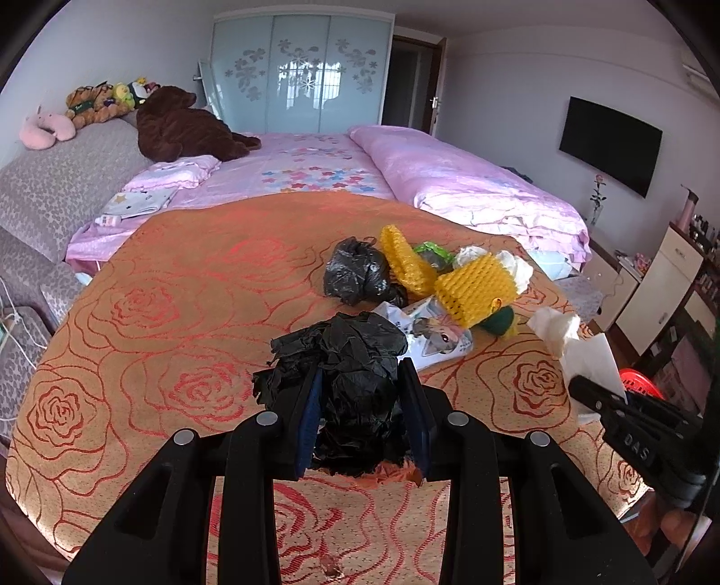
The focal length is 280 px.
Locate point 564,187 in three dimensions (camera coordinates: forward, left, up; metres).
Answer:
(1.705, -1.706, 0.932)

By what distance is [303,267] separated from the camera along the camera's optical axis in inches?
10.73

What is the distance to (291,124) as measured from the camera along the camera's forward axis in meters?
2.92

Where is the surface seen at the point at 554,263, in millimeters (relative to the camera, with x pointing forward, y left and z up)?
(836, -717, 133)

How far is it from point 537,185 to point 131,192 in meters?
2.90

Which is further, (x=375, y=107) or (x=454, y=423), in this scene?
(x=375, y=107)

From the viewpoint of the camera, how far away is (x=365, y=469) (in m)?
0.10

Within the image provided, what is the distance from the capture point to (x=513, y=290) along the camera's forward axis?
213 millimetres

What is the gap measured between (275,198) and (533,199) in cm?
81.9

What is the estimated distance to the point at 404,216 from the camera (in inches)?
16.87

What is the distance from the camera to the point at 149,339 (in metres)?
0.17

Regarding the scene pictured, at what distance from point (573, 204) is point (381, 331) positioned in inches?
96.01

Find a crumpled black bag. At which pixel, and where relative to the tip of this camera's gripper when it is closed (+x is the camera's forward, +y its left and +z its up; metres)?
(350,360), offset (-0.026, 0.003, 0.012)

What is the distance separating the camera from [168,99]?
2.854 ft

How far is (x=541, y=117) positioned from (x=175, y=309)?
2901 mm

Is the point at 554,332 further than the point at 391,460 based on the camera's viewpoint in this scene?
Yes

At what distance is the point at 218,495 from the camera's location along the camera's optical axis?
0.344 ft

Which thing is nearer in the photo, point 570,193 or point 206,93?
point 570,193
